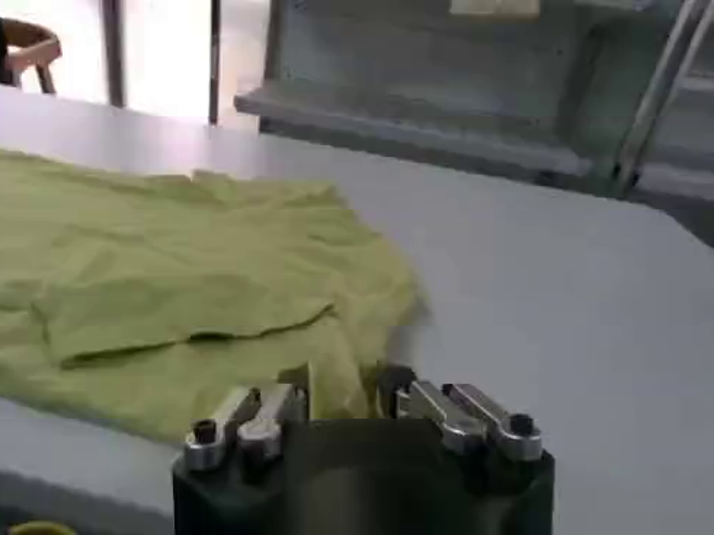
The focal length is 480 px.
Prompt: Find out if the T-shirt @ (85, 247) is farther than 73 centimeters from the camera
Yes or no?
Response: No

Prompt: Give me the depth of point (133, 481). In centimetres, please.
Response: 19.4 centimeters

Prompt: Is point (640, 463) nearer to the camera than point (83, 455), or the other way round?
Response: Point (83, 455)

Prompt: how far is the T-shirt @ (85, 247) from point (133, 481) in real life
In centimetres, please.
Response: 20.7 centimeters

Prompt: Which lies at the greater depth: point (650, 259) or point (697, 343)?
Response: Point (650, 259)

